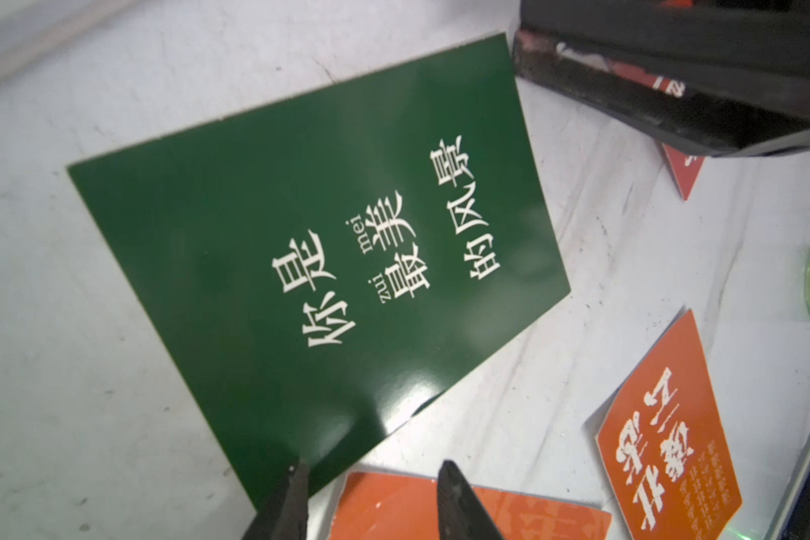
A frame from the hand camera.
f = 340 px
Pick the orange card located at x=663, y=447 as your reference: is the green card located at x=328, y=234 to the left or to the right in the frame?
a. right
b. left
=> b
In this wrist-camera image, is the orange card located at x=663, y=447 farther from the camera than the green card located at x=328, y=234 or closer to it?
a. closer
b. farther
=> b
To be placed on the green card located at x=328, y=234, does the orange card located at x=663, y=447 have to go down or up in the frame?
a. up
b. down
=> a
